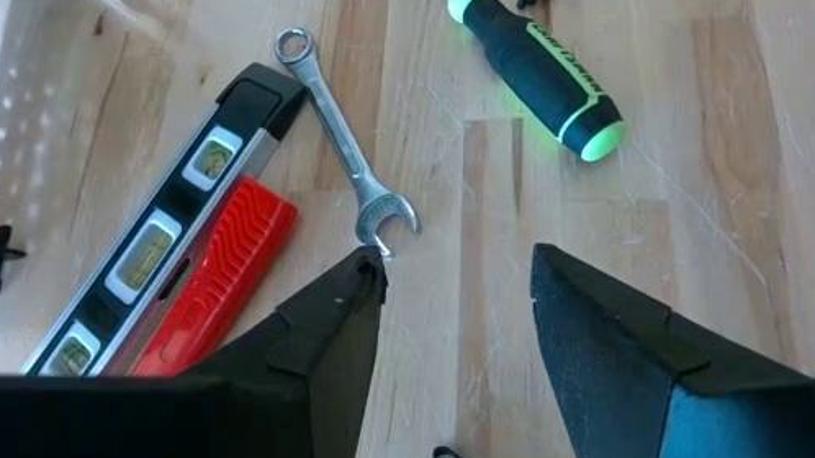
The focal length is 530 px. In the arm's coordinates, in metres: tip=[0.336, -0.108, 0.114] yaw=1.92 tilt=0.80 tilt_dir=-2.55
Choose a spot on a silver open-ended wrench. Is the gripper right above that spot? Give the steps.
Silver open-ended wrench: pixel (349, 162)
Where the gripper would land: (512, 341)
Gap right in the picture ≈ -0.071 m
Gap up in the picture ≈ 0.085 m
Picture right, in the arm's axes = (cos(yaw), sin(yaw)) = (cos(1.92), sin(1.92)) = (-0.342, 0.940)
Picture up, in the arm's axes = (-sin(yaw), cos(yaw)) = (-0.940, -0.342)
Move = gap right * picture right + gap up * picture up = -0.071 * (-0.342, 0.940) + 0.085 * (-0.940, -0.342) = (-0.056, -0.096) m
Target = tip + move = (0.336, -0.108) + (-0.056, -0.096) = (0.280, -0.204) m
Length of the move = sqrt((-0.056)^2 + (-0.096)^2) = 0.111 m
Lined up (within 0.02 m)? 0.111 >= 0.02, so no
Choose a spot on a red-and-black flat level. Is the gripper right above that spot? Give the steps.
Red-and-black flat level: pixel (175, 272)
Where the gripper would land: (512, 341)
Gap right in the picture ≈ -0.152 m
Gap up in the picture ≈ 0.034 m
Picture right, in the arm's axes = (cos(yaw), sin(yaw)) = (cos(1.92), sin(1.92)) = (-0.342, 0.940)
Picture up, in the arm's axes = (-sin(yaw), cos(yaw)) = (-0.940, -0.342)
Move = gap right * picture right + gap up * picture up = -0.152 * (-0.342, 0.940) + 0.034 * (-0.940, -0.342) = (0.020, -0.155) m
Target = tip + move = (0.336, -0.108) + (0.020, -0.155) = (0.356, -0.263) m
Length of the move = sqrt(0.020^2 + (-0.155)^2) = 0.156 m
Lined up (within 0.02 m)? 0.156 >= 0.02, so no
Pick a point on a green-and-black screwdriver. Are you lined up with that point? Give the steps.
Green-and-black screwdriver: pixel (535, 61)
Where the gripper would land: (512, 341)
Gap right in the picture ≈ 0.021 m
Gap up in the picture ≈ 0.111 m
Picture right, in the arm's axes = (cos(yaw), sin(yaw)) = (cos(1.92), sin(1.92)) = (-0.342, 0.940)
Picture up, in the arm's axes = (-sin(yaw), cos(yaw)) = (-0.940, -0.342)
Move = gap right * picture right + gap up * picture up = 0.021 * (-0.342, 0.940) + 0.111 * (-0.940, -0.342) = (-0.112, -0.018) m
Target = tip + move = (0.336, -0.108) + (-0.112, -0.018) = (0.224, -0.126) m
Length of the move = sqrt((-0.112)^2 + (-0.018)^2) = 0.113 m
Lined up (within 0.02 m)? 0.113 >= 0.02, so no
